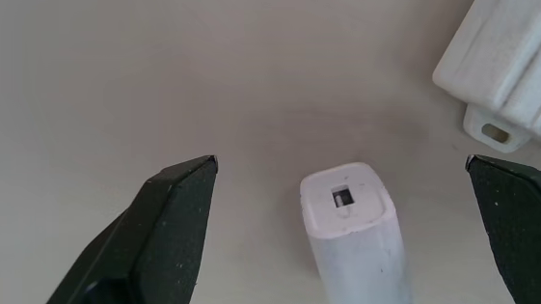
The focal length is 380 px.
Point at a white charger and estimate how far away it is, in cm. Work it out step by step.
Location: (363, 260)
Edge pixels: (322, 280), (405, 257)
Size in the image = √((405 - 322)² + (280 - 257)²) = 86 px
Real size ≈ 2.4 cm
Distance from the camera = focal length · real size / size in the image = 380 · 2.4 / 86 = 10.6 cm
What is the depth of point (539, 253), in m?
0.072
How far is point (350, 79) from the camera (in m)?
0.119
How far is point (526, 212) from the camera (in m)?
0.077
